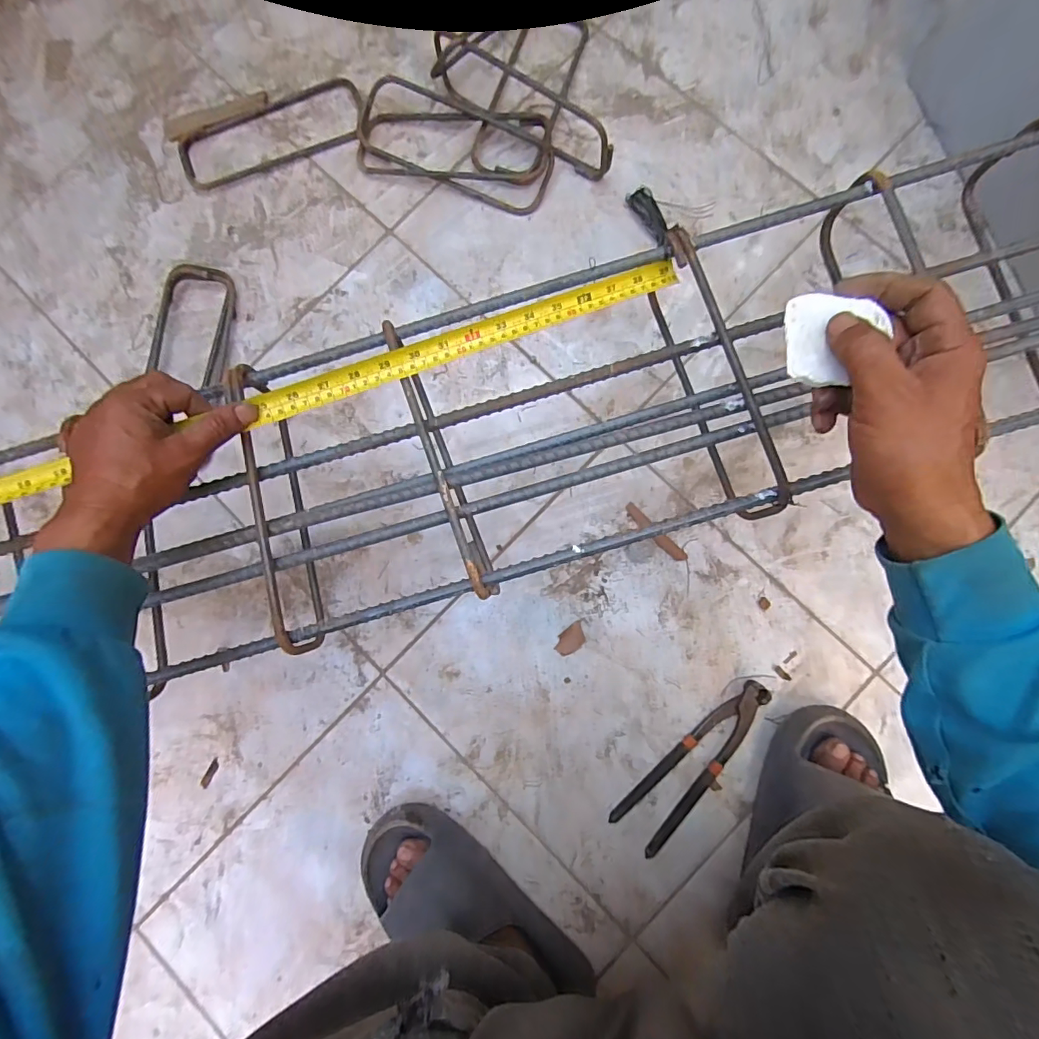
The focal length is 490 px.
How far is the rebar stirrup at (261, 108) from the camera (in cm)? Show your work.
Edges: (178, 155), (363, 98)
Actual size ≈ 26.0 cm
Apparent size = √((363 − 178)² + (155 − 98)²) = 194 px
Distance from the camera = focal length × actual size ÷ apparent size = 490 × 26.0 ÷ 194 = 65.7 cm
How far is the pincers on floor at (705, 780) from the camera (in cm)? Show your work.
Edges: (755, 681), (615, 823)
Actual size ≈ 22.2 cm
Apparent size = √((755 − 615)² + (823 − 681)²) = 199 px
Distance from the camera = focal length × actual size ÷ apparent size = 490 × 22.2 ÷ 199 = 54.7 cm
